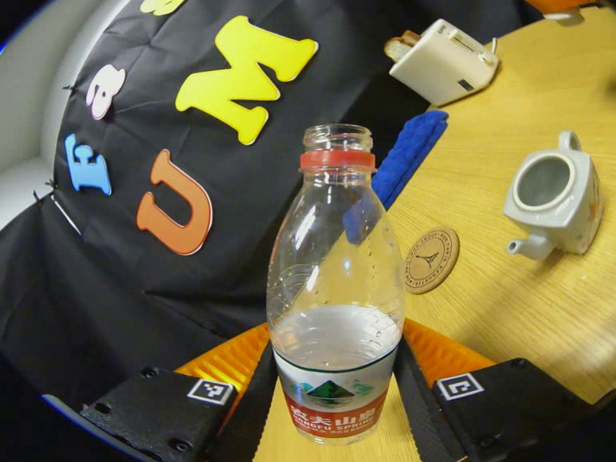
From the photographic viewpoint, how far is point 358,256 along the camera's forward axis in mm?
86

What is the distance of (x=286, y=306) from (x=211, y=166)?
596mm

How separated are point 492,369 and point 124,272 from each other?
981mm

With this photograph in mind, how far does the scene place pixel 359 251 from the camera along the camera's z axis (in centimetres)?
8.6

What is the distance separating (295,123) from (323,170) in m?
0.499

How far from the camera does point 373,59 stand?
1.405 feet

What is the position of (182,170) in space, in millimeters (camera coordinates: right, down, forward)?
(-349, -177, 613)

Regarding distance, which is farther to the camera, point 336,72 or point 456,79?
point 336,72

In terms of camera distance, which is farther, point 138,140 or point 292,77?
point 138,140

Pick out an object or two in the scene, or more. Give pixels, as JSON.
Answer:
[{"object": "clear water bottle", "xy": [335, 282]}, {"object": "round coaster", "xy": [432, 260]}, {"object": "white teapot", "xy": [558, 198]}]

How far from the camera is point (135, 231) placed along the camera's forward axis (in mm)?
697

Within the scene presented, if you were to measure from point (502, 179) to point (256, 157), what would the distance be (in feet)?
1.651

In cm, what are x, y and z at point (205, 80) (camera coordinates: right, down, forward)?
(-27.6, -42.4, 49.7)

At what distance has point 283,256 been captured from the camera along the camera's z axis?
0.303ft

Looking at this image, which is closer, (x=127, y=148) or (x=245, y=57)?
(x=245, y=57)

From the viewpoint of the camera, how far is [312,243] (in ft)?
0.286

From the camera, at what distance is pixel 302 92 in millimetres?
486

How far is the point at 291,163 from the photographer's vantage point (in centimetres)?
55.4
